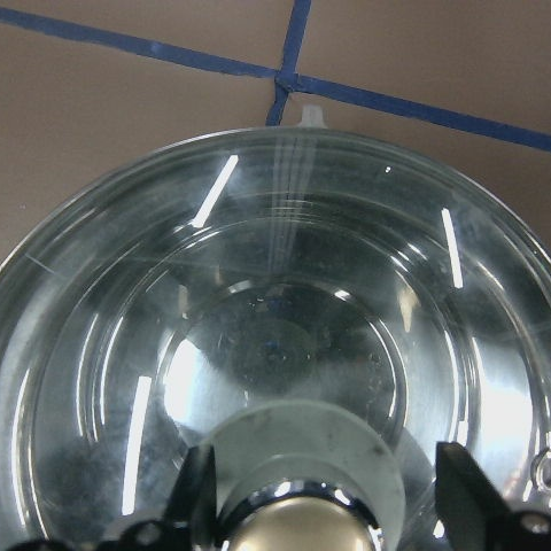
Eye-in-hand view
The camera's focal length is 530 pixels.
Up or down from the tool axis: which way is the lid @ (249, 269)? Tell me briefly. Shift up.
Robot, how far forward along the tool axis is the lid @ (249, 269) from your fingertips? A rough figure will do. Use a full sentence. Along the gripper's pointing direction, the lid @ (249, 269) lies ahead of the fingertips by 8 cm.
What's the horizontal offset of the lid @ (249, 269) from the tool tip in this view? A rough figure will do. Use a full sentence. The side-to-side move that centers the gripper on the lid @ (249, 269) is 3 cm left.
